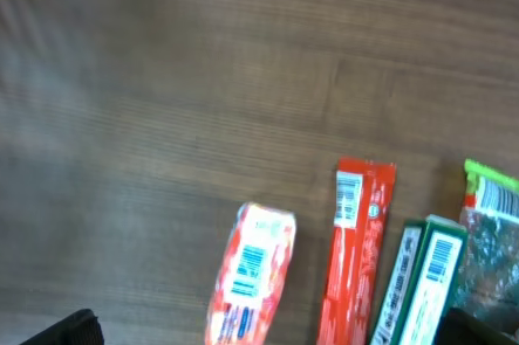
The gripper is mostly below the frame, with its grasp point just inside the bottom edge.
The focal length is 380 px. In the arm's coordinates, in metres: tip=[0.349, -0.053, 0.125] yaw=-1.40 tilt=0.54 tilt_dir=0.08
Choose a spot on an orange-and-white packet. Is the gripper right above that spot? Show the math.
Orange-and-white packet: at (245, 298)
Where the gripper would land: (259, 282)
Gap right in the image ≈ -0.006 m
Gap up in the image ≈ -0.008 m
Image right, in the arm's axes = (cos(yaw), sin(yaw)) = (cos(-1.40), sin(-1.40)) = (0.170, -0.985)
Image up, in the arm's axes = (-sin(yaw), cos(yaw)) = (0.985, 0.170)
Move = gap right × image right + gap up × image up = -0.006 × (0.170, -0.985) + (-0.008) × (0.985, 0.170) = (-0.009, 0.005) m
Goal = tip + move = (0.349, -0.053) + (-0.009, 0.005) = (0.340, -0.048) m
Distance to move = √((-0.009)² + 0.005²) = 0.010 m
Lined up (within 0.02 m)? 0.010 < 0.02, so yes
